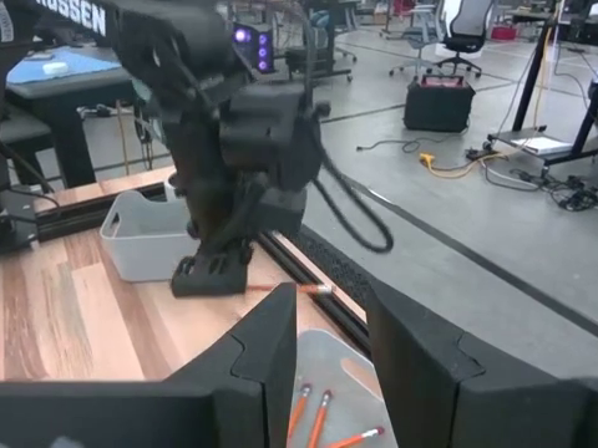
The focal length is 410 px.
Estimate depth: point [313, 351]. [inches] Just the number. 15.8
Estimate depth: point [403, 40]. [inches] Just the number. 237.0
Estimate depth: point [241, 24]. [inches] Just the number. 183.9
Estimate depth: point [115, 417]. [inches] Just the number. 1.4
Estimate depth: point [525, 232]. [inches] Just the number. 88.5
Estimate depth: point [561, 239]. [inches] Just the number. 86.2
